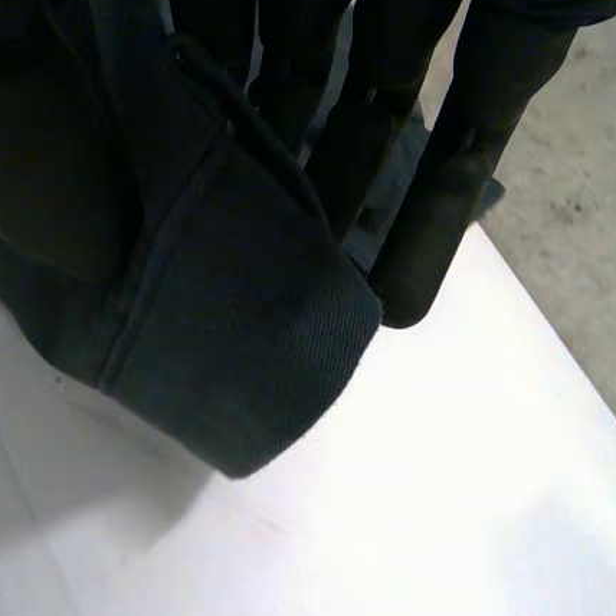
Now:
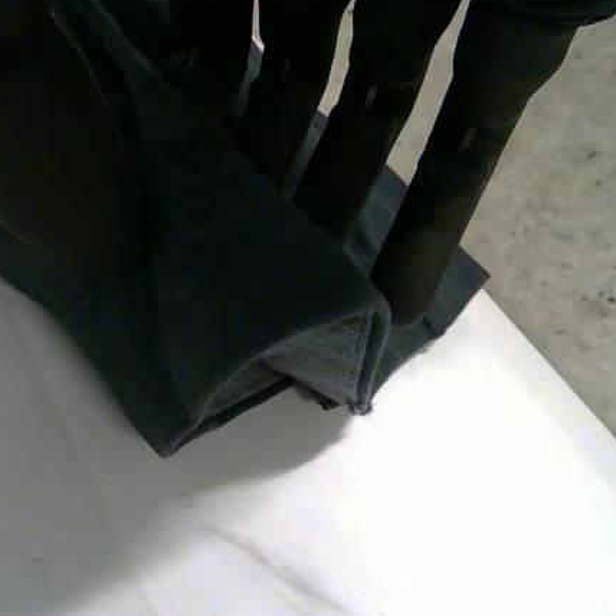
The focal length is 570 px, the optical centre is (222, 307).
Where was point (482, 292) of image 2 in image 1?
hidden
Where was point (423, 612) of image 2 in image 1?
[275, 479]
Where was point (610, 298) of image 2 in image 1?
[577, 206]
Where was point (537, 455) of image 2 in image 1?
[456, 355]
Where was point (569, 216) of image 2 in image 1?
[548, 120]
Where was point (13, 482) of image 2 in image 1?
out of view
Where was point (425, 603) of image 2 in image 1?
[278, 472]
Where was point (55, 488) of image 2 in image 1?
out of view
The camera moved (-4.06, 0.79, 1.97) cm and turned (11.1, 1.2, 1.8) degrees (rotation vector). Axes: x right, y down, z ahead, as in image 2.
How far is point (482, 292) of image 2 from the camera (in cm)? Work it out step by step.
Match in image 1: hidden, so can't triangulate
Estimated depth ≈ 56.0 cm
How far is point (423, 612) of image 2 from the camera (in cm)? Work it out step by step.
Match in image 1: (275, 479)
Lens distortion: small
With the camera's turn undone = (275, 479) rotated by (-11.1, -1.2, -1.8) degrees = (274, 606)
Shift in x = 274 − 423 = -149 px
Pixels from centre = 274 − 222 = 52 px
Depth = (focal length × move right − pixels from centre × move ahead) / shift = (570 × (-4.06) − 52 × 1.97) / (-149) = (-2314.2 − 102.44) / (-149) = -2416.64 / (-149) = 16.2 cm
